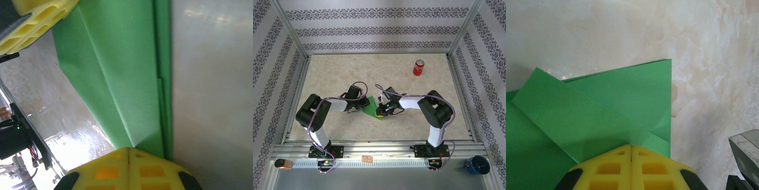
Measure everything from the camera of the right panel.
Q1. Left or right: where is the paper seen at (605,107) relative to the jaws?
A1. left

